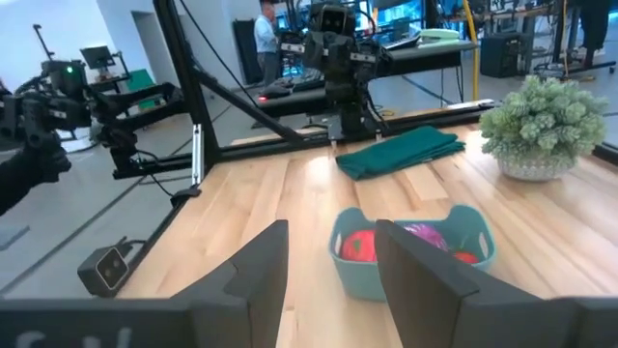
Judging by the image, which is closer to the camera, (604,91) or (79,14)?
(604,91)

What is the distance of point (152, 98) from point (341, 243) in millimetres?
663

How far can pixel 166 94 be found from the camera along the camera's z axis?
0.78m

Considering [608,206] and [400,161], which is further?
[400,161]

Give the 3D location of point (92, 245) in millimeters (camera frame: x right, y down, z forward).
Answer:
(-1605, 521, 2324)

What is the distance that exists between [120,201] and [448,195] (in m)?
3.21

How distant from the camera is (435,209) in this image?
44.7 centimetres

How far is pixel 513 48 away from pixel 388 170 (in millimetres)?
4240

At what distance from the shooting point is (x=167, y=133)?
15.370 feet

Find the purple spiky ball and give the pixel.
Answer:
[422,232]

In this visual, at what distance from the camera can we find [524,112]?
0.41 metres

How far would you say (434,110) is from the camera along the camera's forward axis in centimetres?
84.0

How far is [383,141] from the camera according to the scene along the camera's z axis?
68.3 cm

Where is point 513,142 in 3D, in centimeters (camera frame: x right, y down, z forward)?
(29.0, -4.6, 43.4)

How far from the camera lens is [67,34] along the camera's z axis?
484.2 centimetres

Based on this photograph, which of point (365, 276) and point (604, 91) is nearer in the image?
point (365, 276)

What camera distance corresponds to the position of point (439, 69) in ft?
3.22

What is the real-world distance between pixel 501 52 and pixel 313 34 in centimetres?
417.3
